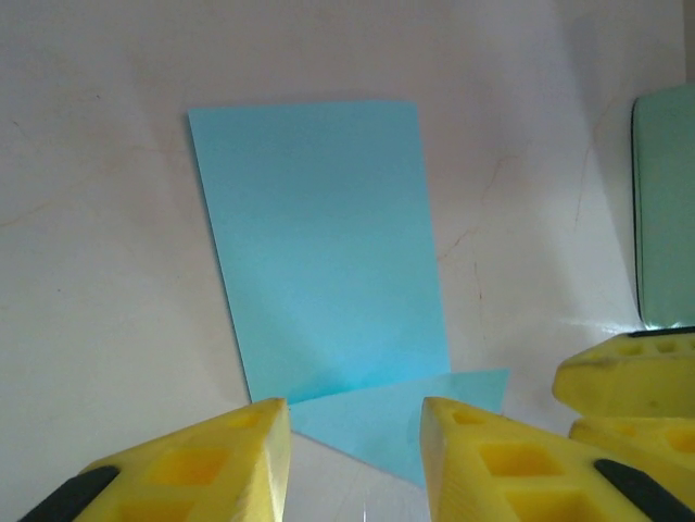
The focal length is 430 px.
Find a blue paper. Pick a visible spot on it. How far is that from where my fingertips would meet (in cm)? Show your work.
Where the fingertips would meet: pixel (355, 419), depth: about 9.4 cm
Blue paper: pixel (315, 187), depth: about 16.1 cm
Ahead = object depth - fingertip depth = 16.1 - 9.4 = 6.7 cm
Right of the fingertips: about -1.4 cm
Down from the fingertips: about -6.2 cm
Total distance = sqrt(ahead^2 + right^2 + down^2) = sqrt(6.7^2 + (-1.4)^2 + (-6.2)^2) = 9.2 cm
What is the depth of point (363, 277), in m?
0.176
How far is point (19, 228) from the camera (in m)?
0.105
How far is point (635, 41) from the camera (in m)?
0.385
